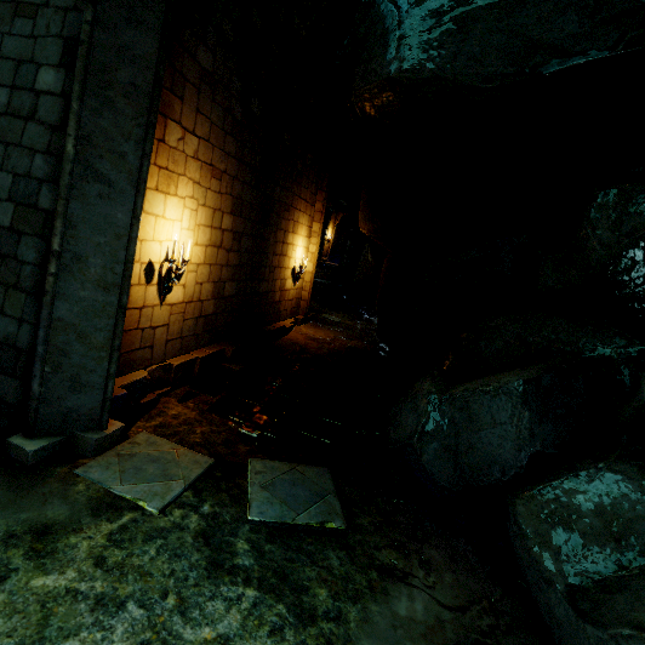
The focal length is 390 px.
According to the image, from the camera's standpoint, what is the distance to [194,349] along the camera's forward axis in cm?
730

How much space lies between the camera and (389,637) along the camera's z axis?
11.4ft

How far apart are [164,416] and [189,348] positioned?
1618mm

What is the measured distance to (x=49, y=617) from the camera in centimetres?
276

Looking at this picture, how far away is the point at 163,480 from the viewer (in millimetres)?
4369

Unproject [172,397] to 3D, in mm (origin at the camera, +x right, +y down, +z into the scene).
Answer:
(-2508, 1229, 6485)

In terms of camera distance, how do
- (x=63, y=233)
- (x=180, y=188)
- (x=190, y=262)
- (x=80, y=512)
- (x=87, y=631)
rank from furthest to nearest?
(x=190, y=262), (x=180, y=188), (x=63, y=233), (x=80, y=512), (x=87, y=631)

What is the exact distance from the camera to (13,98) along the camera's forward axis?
4.48m

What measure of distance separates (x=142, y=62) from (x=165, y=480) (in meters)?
4.59

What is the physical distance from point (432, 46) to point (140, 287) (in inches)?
195

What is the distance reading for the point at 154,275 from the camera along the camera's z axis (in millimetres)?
5725

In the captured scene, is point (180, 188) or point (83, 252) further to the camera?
point (180, 188)

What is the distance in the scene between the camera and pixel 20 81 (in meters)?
4.46

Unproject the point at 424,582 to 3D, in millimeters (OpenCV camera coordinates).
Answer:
(1074, 2735, 4238)

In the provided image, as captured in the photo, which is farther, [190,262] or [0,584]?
[190,262]

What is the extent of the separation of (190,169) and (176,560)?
17.1ft

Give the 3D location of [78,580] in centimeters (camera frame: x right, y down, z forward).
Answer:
(-190, 199, 307)

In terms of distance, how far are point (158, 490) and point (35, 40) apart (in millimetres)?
5400

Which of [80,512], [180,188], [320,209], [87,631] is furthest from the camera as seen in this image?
[320,209]

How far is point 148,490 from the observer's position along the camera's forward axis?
4169 mm

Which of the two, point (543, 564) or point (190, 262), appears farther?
point (190, 262)

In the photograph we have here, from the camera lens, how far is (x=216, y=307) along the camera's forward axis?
773 cm

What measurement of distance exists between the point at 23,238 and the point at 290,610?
4.86 metres
